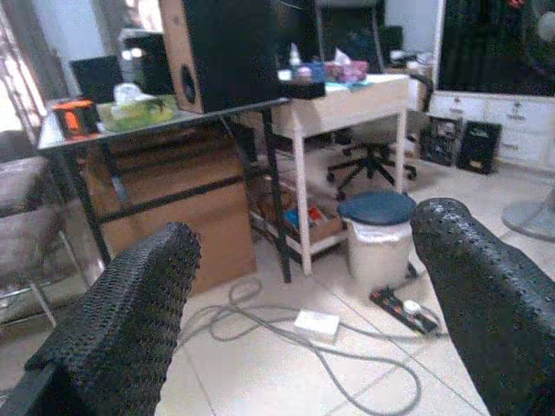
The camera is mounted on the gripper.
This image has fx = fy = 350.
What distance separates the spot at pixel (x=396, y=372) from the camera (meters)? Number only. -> 1.00
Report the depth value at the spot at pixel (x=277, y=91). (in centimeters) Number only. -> 112
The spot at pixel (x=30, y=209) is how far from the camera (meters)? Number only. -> 1.41
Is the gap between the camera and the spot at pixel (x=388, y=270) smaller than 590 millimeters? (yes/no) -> No
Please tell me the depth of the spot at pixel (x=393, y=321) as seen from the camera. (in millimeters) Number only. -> 1158
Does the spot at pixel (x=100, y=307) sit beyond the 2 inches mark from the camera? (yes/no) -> Yes
